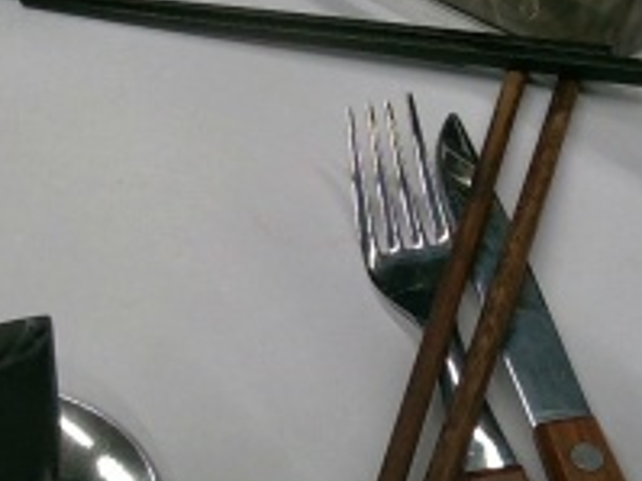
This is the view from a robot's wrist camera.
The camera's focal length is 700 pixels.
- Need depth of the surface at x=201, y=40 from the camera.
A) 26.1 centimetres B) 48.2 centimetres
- A) 26.1 centimetres
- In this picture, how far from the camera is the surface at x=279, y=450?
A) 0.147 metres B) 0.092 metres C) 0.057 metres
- A) 0.147 metres
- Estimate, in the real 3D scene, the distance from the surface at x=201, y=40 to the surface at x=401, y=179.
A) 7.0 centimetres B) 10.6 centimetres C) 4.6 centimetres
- B) 10.6 centimetres
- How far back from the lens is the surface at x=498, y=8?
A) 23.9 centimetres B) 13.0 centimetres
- A) 23.9 centimetres
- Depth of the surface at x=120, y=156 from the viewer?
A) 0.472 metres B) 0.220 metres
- B) 0.220 metres
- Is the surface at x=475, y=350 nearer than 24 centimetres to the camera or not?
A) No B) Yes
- B) Yes
